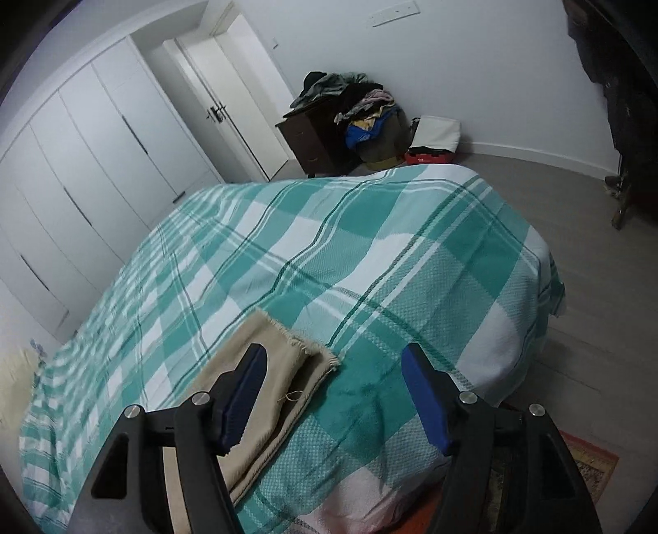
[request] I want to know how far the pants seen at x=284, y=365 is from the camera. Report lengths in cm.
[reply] 17.9 centimetres from the camera.
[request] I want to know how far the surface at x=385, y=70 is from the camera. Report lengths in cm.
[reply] Depth: 112.5 centimetres.
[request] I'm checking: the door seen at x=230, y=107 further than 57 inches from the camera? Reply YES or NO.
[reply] YES
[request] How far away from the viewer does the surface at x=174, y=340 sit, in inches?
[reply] 15.1 inches from the camera.
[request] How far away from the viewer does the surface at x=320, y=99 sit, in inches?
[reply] Around 54.6 inches.
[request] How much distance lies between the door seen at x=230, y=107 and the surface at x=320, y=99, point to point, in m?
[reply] That's roughly 1.237 metres.
